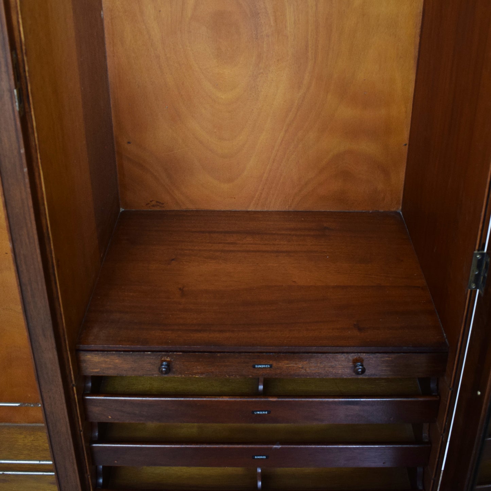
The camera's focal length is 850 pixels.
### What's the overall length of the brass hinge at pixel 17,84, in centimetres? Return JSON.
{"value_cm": 7.8}

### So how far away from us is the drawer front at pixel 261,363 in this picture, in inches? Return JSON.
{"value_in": 47.6}

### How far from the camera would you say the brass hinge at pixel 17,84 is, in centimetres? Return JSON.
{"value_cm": 101.1}

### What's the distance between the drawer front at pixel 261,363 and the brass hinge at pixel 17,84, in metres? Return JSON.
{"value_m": 0.505}

